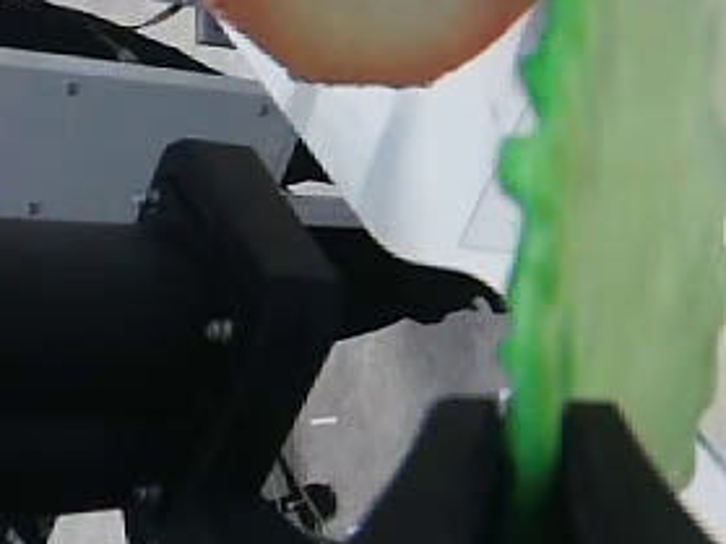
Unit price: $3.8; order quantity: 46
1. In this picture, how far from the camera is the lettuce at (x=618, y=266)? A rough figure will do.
13 cm
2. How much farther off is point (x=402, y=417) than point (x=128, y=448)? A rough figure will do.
151 cm
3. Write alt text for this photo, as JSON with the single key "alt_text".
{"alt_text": "Close view of dark gripper fingers holding a leaf-like green item with a wavy edge, beside black robot hardware and above a white surface and grey floor."}
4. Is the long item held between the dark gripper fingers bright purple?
No, it is green.
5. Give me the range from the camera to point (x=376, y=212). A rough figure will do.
38 cm
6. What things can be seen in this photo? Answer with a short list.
Black robot hardware with screws, dark gripper fingers, a wavy-edged green item, a rounded orange-brown item, a white surface, a grey floor
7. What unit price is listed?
The listed unit price is $3.8.
